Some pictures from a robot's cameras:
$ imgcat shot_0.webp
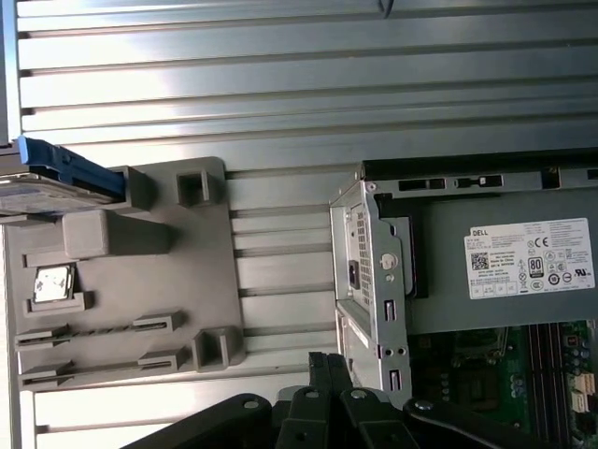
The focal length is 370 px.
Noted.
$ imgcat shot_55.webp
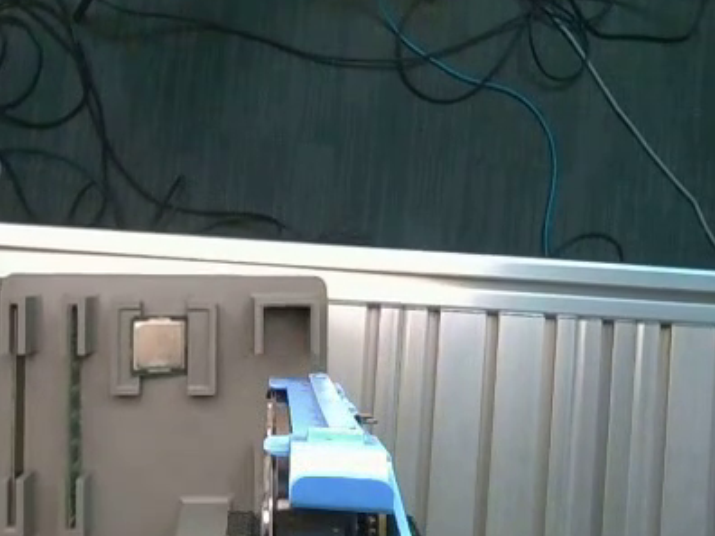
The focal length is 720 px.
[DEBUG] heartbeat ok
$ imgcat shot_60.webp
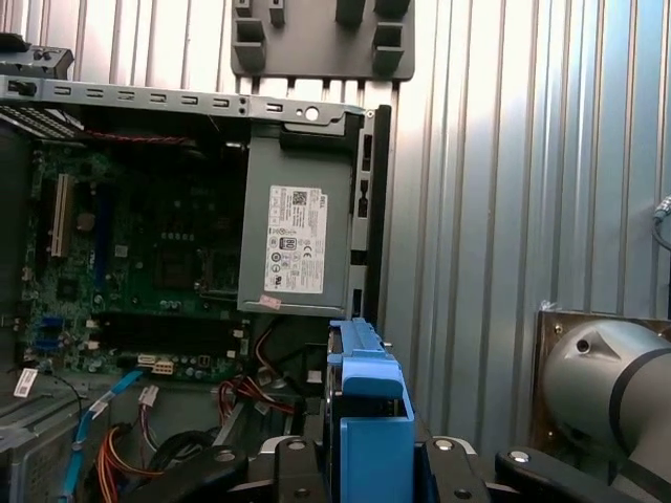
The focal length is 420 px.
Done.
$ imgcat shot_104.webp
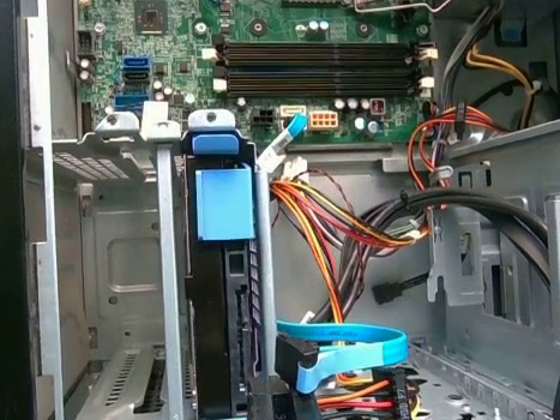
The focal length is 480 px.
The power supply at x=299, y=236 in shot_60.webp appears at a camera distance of 30.4 centimeters.
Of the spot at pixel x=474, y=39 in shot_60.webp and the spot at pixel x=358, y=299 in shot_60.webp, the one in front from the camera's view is the spot at pixel x=358, y=299 in shot_60.webp.
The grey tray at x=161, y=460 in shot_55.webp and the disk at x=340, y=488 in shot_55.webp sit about 34.9 centimeters from each other.
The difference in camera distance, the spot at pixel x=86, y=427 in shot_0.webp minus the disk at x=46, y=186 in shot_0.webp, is 11.8 centimeters.
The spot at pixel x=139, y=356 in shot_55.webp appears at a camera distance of 43.2 centimeters.
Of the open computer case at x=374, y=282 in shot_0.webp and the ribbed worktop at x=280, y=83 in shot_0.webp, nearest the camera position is the open computer case.
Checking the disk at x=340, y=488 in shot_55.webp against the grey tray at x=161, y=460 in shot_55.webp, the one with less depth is the disk.
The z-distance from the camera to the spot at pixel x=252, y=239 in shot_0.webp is 37.3 centimeters.
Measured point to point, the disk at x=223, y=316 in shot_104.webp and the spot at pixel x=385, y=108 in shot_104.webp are 21.1 centimeters apart.
